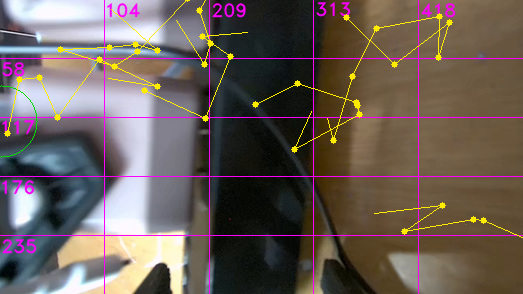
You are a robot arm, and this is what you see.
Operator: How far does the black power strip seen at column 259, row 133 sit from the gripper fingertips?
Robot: 4.8 cm in a straight line.
